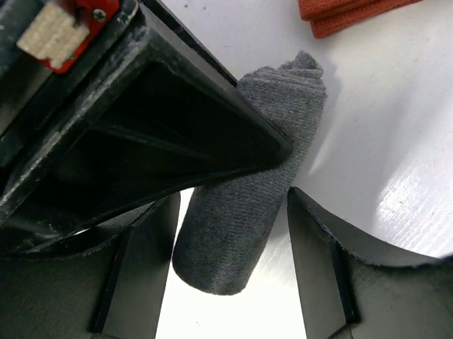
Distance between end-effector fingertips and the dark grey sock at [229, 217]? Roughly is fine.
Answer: 3 cm
